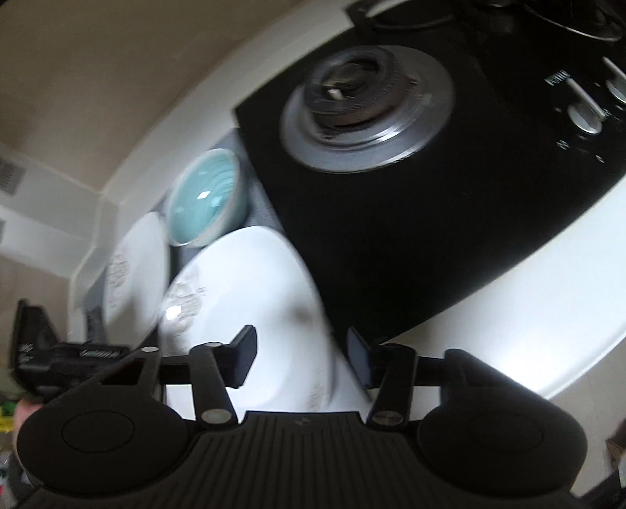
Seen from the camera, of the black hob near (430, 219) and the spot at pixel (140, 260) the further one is the spot at pixel (140, 260).
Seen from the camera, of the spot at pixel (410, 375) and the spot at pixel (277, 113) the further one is the spot at pixel (277, 113).
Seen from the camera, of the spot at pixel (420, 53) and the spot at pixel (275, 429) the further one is the spot at pixel (420, 53).
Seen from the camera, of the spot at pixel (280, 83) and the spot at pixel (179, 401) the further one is the spot at pixel (280, 83).
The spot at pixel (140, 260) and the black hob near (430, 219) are forty centimetres apart.
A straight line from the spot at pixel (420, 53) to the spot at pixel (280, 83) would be twenty centimetres long.
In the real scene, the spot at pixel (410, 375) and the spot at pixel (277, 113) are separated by thirty-five centimetres, point to point.
